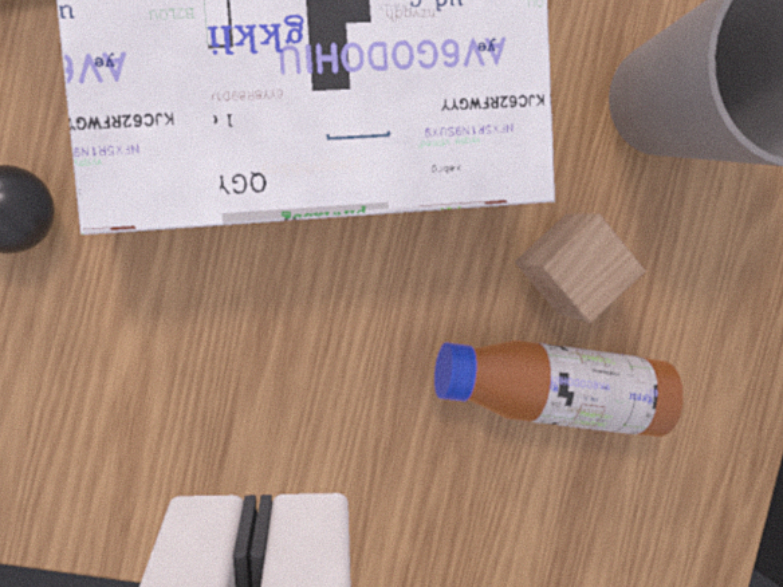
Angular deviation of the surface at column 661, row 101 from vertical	7°
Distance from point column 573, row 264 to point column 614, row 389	3 inches
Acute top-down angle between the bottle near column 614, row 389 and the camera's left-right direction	9°
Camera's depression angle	76°
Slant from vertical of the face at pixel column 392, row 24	90°
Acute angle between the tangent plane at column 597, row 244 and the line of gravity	90°
